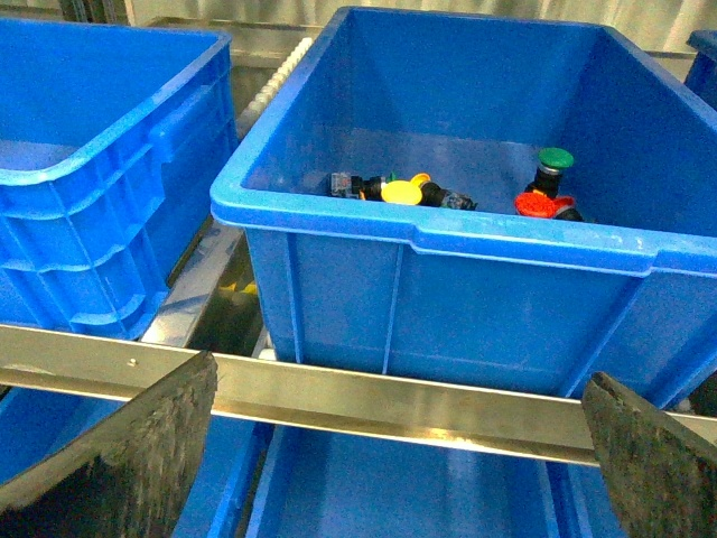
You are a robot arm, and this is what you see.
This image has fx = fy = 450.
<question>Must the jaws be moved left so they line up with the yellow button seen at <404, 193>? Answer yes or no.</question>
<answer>No</answer>
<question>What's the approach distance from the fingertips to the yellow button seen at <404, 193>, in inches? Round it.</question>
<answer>15 in</answer>
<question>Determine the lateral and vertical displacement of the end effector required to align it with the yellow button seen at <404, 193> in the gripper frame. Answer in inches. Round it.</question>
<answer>Right: 2 in / down: 4 in</answer>
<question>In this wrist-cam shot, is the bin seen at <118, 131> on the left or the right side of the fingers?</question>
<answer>Left</answer>
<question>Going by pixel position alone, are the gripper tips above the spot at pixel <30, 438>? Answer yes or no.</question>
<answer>Yes</answer>
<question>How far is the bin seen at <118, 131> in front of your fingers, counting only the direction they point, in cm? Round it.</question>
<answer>25 cm</answer>
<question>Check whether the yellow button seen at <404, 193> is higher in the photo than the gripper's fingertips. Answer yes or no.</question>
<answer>Yes</answer>
